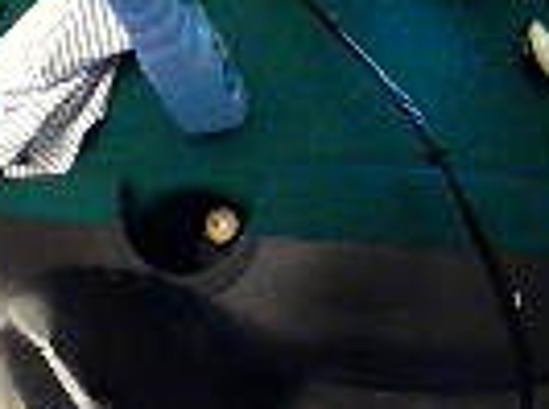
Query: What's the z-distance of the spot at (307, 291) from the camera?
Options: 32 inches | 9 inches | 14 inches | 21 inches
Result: 9 inches
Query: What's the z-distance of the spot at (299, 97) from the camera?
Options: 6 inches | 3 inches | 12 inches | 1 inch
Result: 12 inches
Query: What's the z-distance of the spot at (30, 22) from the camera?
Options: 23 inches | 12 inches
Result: 12 inches
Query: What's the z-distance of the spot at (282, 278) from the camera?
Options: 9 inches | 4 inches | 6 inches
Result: 9 inches
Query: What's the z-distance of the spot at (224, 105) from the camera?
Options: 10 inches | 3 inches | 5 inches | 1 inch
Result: 10 inches
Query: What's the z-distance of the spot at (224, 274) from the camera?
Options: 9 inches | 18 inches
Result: 9 inches
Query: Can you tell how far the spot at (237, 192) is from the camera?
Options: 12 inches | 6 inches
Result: 12 inches
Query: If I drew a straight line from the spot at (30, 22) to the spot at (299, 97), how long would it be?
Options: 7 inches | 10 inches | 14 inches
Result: 14 inches
